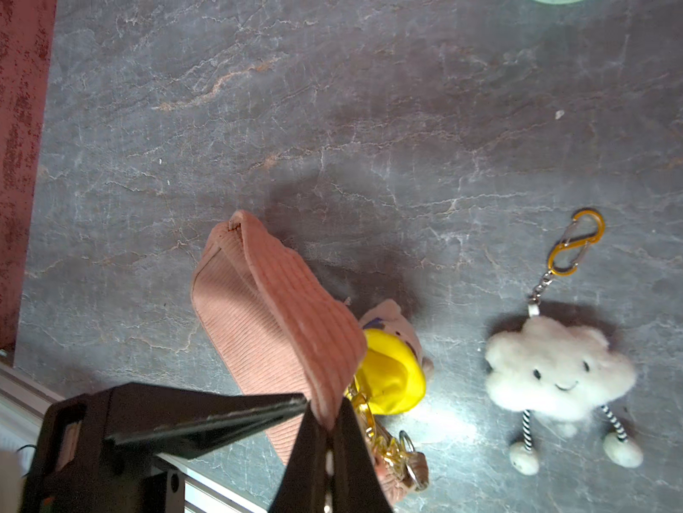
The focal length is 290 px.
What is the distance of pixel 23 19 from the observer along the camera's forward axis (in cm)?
40.4

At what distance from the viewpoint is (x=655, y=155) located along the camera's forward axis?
0.784 feet

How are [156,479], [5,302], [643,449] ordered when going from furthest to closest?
[5,302] → [643,449] → [156,479]

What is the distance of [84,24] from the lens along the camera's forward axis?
379 millimetres

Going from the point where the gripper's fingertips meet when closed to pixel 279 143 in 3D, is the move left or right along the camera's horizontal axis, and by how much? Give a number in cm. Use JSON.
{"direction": "left", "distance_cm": 6.4}

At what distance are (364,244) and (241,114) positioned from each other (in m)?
0.200

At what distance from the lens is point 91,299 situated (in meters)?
0.386

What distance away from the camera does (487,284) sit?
0.883 feet

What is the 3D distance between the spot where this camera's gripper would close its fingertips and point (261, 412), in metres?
0.051

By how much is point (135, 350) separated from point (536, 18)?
0.551 m

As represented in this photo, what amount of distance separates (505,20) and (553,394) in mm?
292

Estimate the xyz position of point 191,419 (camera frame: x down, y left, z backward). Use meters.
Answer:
(0.063, 0.062, -0.117)

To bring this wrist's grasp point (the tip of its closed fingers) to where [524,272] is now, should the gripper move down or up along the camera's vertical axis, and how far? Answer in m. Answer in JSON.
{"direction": "up", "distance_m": 0.036}

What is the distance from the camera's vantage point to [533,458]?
0.818 ft

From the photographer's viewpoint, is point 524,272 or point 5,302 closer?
point 524,272

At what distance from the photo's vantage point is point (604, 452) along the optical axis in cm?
25.2

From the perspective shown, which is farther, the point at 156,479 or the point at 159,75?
the point at 159,75

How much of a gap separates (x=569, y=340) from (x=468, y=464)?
140mm

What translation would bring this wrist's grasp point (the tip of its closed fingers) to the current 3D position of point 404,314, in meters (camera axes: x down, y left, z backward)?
(0.003, -0.065, -0.191)

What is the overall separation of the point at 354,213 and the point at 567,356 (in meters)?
0.202

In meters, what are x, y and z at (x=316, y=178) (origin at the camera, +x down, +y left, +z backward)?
(-0.078, 0.028, -0.305)

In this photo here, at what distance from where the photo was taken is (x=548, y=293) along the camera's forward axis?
25.8 cm

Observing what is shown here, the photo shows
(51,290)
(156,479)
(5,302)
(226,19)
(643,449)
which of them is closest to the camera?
(156,479)

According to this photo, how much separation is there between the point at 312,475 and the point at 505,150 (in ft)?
0.927

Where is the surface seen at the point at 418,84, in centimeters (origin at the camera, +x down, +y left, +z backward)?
(-15.4, -7.3, -27.8)

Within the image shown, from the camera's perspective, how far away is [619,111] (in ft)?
0.799

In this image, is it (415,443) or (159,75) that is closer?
(415,443)
